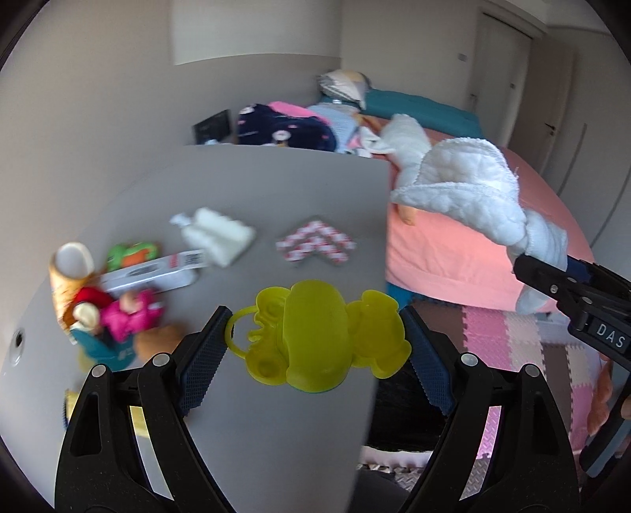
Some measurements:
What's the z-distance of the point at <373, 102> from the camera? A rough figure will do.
That's 1.6 metres.
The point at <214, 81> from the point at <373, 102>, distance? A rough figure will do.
Straight line: 1.4 metres.
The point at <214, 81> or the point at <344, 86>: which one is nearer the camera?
The point at <214, 81> is nearer.
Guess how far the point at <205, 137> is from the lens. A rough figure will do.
Roughly 0.6 metres from the viewpoint.
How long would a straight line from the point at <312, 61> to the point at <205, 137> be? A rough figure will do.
1.2 metres or so.
